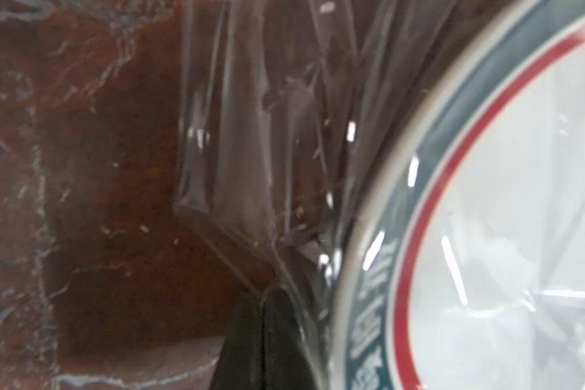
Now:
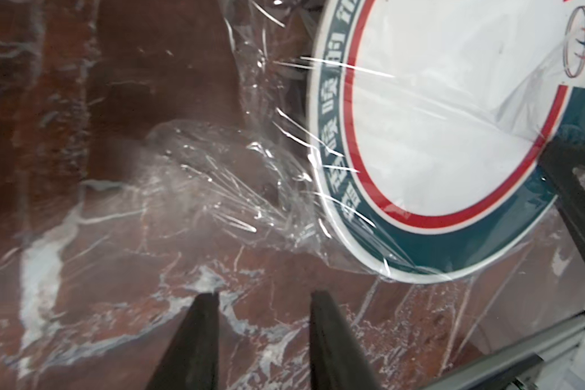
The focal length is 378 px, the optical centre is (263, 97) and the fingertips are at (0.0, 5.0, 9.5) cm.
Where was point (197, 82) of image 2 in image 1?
[188, 257]
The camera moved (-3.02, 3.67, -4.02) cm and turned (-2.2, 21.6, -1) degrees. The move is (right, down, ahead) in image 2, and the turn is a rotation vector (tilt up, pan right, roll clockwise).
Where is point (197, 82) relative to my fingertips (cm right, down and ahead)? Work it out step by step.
Match in image 1: (188, 257)
Lens distortion: small
With the camera's turn undone = (188, 257) rotated by (2.2, -21.6, 1) degrees = (19, 262)
Parallax in y = 262 - 82 = 180 px
Pixels from centre = 262 - 97 = 165 px
Depth = (focal length · move down - pixels from centre · move ahead) / parallax = (378 · 3.67 - 165 · (-4.02)) / 180 = (1387.26 - (-663.3)) / 180 = 2050.56 / 180 = 11.4 cm
Right of the camera = (x - centre x) · depth / focal length = (197 - 263) · 11.4 / 378 = -2.0 cm
Down from the camera = (y - centre y) · depth / focal length = (82 - 97) · 11.4 / 378 = -0.5 cm
Offset = (right, down, depth) - fingertips = (-2.0, -0.5, 11.4) - (0.0, 5.0, 9.5) = (-2.0, -5.5, 1.9) cm
Between the fingers? no
